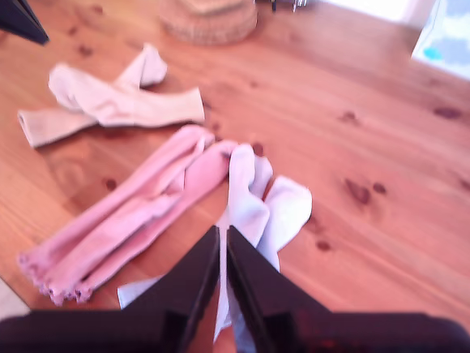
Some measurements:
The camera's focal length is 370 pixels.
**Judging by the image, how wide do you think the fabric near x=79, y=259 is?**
67 mm

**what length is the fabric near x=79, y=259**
245 mm

